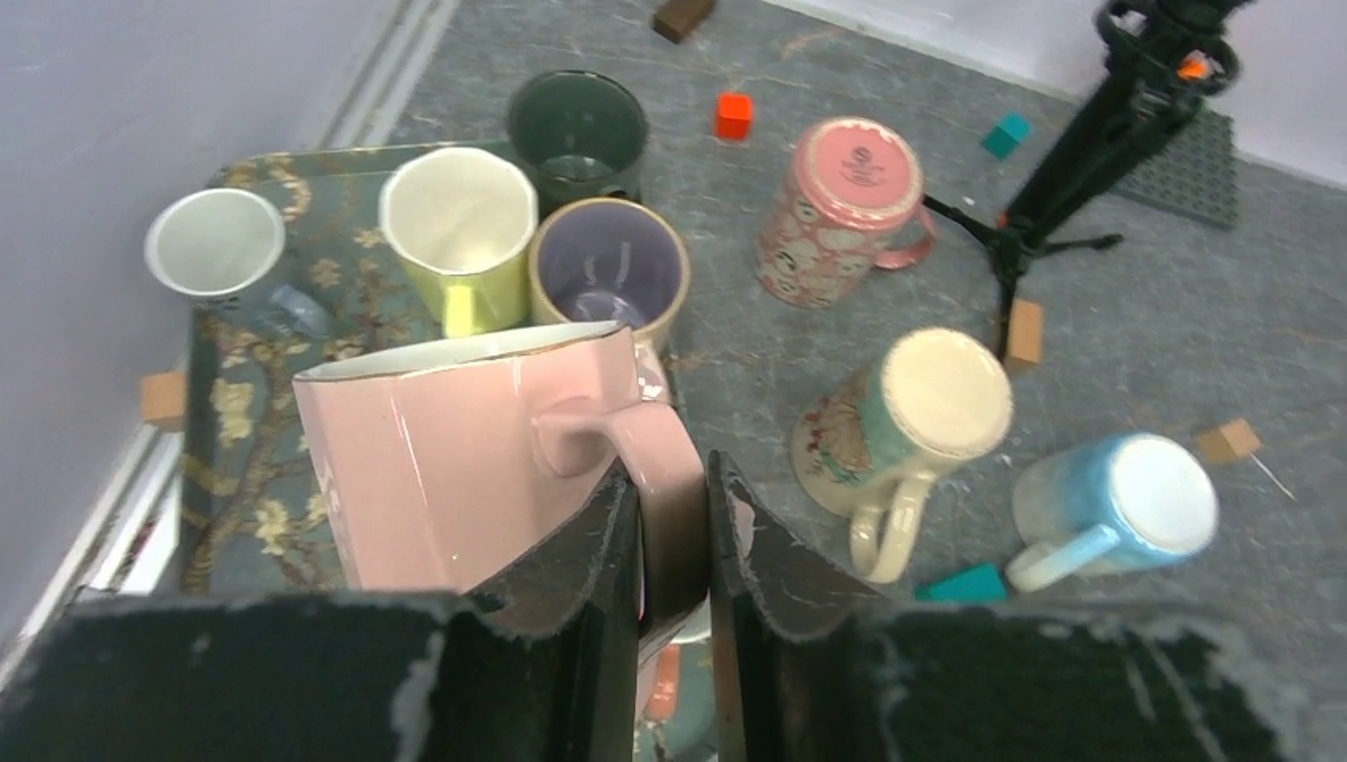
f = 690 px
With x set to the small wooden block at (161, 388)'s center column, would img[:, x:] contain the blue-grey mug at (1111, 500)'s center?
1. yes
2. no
1.

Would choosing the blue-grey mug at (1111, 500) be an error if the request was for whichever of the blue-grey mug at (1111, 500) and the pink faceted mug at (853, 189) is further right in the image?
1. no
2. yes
1.

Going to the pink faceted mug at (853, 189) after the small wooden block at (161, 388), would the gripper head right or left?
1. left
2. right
2.

